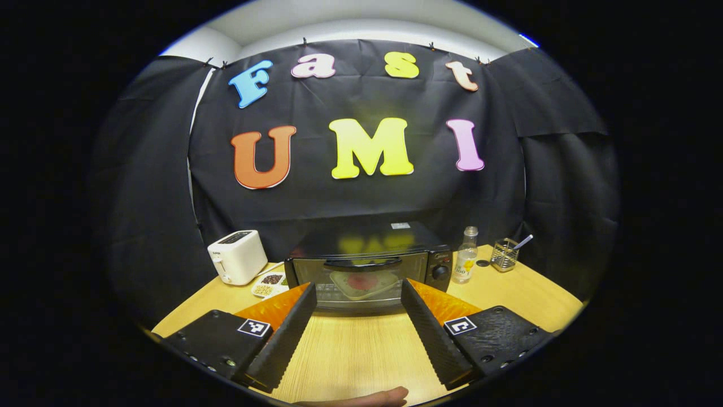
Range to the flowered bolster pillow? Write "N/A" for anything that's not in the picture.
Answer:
N/A
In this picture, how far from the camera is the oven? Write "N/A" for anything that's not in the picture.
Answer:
11.7 inches
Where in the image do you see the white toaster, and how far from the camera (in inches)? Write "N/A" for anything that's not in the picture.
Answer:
(238, 256), 17.4 inches
